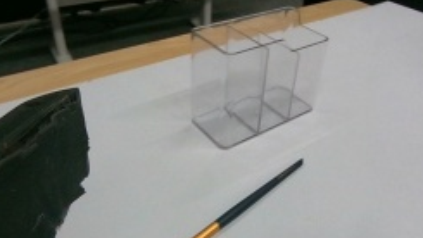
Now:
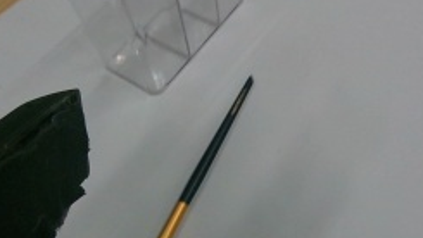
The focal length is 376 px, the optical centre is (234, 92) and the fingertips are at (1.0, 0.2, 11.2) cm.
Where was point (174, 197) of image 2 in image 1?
[212, 219]
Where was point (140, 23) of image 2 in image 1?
[230, 100]
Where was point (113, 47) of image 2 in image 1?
[203, 109]
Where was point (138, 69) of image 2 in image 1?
[216, 129]
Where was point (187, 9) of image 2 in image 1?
[267, 103]
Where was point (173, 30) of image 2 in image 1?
[252, 112]
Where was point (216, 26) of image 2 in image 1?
[285, 120]
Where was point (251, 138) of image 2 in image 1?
[289, 200]
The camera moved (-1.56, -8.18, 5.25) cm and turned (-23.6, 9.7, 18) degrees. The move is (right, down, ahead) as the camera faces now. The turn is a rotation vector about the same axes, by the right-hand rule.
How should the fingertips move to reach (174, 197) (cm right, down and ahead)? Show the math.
In image 1: (212, 219)
Lens distortion: small
With the camera's turn undone = (212, 219) rotated by (23.6, -9.7, -18) degrees = (165, 73)
Disparity in y = 73 − 197 = -124 px
Pixels from centre = 73 − 92 = -19 px
Depth = (focal length × move down − pixels from centre × move ahead) ÷ disparity = (376 × (-8.18) − (-19) × 5.25) ÷ (-124) = (-3075.68 − (-99.75)) ÷ (-124) = -2975.93 ÷ (-124) = 24.0 cm
Right of the camera = (x − centre x) × depth ÷ focal length = (174 − 234) × 24.0 ÷ 376 = -3.8 cm
Down from the camera = (y − centre y) × depth ÷ focal length = (197 − 92) × 24.0 ÷ 376 = 6.7 cm
Offset = (right, down, depth) − fingertips = (-3.8, 6.7, 24.0) − (1.0, 0.2, 11.2) = (-4.8, 6.5, 12.8) cm
If I closed now, would that point be between the fingertips? no
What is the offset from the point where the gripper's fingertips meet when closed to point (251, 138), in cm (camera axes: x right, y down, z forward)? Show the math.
In image 1: (289, 200)
Lens distortion: small
With the camera's turn undone = (289, 200) rotated by (23.6, -9.7, -18) degrees = (230, 32)
Disparity in y = 32 − 138 = -106 px
Pixels from centre = 32 − 92 = -60 px
Depth = (focal length × move down − pixels from centre × move ahead) ÷ disparity = (376 × (-8.18) − (-60) × 5.25) ÷ (-106) = (-3075.68 − (-315)) ÷ (-106) = -2760.68 ÷ (-106) = 26.0 cm
Right of the camera = (x − centre x) × depth ÷ focal length = (251 − 234) × 26.0 ÷ 376 = 1.2 cm
Down from the camera = (y − centre y) × depth ÷ focal length = (138 − 92) × 26.0 ÷ 376 = 3.2 cm
Offset = (right, down, depth) − fingertips = (1.2, 3.2, 26.0) − (1.0, 0.2, 11.2) = (0.2, 3.0, 14.8) cm
If I closed now, would that point be between the fingertips? no
